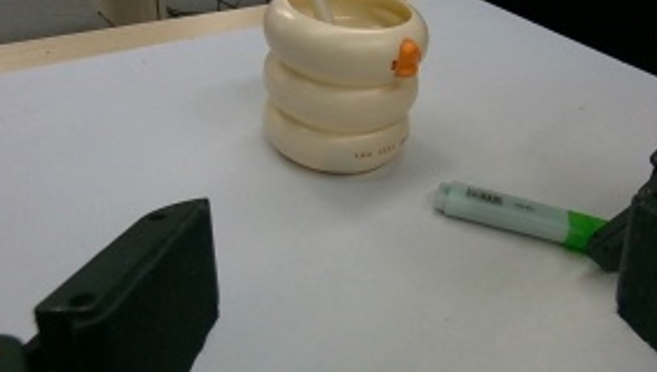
depth reading for pixel (356, 169) (m): 0.331
foreground pick, pixel (125, 338) vs pixel (513, 256): pixel (125, 338)
farther from lens, pixel (581, 193) or pixel (424, 260): pixel (581, 193)
pixel (581, 193) → pixel (513, 256) length (m): 0.097
pixel (361, 129) depth (m): 0.312
viewer distance to pixel (61, 200) (m): 0.299
